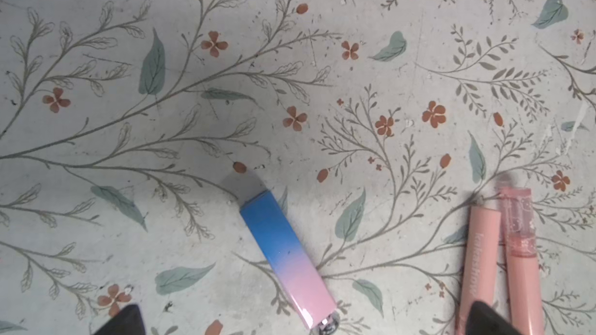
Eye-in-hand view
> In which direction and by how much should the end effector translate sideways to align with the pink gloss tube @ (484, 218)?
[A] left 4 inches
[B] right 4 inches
B
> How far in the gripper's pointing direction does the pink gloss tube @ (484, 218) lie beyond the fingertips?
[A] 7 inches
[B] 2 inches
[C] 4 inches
C
